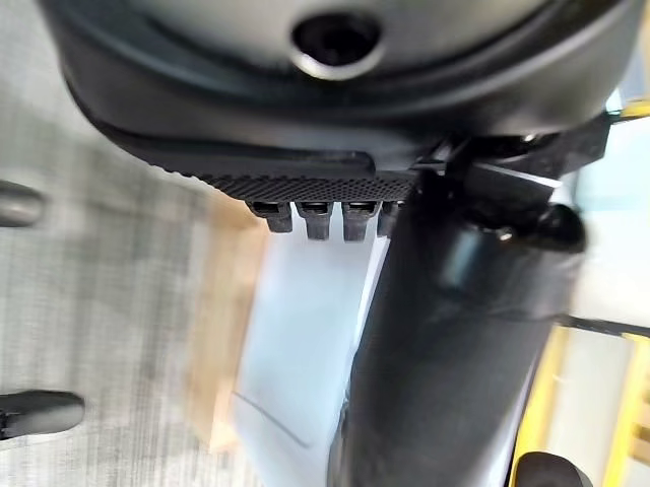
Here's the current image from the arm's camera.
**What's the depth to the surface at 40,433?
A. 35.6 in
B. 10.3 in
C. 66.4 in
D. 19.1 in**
D. 19.1 in

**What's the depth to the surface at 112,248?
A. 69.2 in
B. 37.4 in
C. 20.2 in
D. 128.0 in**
C. 20.2 in

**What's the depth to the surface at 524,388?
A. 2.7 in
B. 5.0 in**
A. 2.7 in

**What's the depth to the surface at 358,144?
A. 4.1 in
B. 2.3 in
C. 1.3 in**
B. 2.3 in

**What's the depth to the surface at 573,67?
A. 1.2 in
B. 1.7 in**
B. 1.7 in

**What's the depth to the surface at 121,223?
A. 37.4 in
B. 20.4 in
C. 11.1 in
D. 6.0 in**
B. 20.4 in

